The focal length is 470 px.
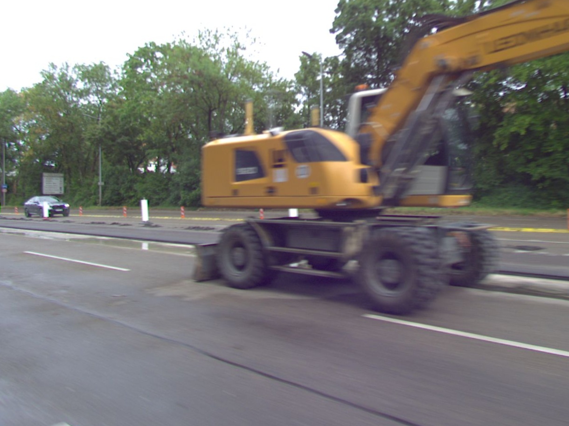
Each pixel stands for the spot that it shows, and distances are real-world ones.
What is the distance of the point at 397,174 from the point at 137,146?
149 feet

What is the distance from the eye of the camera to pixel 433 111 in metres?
6.30

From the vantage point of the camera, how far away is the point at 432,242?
5.55m

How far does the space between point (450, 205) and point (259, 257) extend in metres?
2.94

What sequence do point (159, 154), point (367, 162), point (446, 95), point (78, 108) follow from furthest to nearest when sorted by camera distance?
1. point (78, 108)
2. point (159, 154)
3. point (367, 162)
4. point (446, 95)

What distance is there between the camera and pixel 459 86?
6133 millimetres

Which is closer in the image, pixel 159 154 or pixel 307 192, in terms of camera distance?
pixel 307 192

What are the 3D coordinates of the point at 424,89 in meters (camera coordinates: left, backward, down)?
(-1.97, -6.36, -1.69)

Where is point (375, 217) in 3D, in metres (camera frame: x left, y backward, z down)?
(-1.42, -7.16, 0.06)

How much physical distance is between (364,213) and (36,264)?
8.51 meters

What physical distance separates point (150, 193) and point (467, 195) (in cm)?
4257

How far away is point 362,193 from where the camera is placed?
631cm

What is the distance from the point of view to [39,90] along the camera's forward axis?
5474cm

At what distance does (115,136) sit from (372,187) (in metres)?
45.3

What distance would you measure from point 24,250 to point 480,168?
13693 mm

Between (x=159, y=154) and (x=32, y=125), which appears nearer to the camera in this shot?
(x=159, y=154)

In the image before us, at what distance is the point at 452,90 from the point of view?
6.12 metres

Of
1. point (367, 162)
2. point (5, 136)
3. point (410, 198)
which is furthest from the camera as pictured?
point (5, 136)

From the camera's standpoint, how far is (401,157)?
634 centimetres

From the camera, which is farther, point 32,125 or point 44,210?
point 32,125

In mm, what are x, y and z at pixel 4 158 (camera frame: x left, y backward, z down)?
(42681, -74036, -8270)

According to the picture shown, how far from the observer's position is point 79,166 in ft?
193

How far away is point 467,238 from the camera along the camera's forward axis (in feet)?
20.7
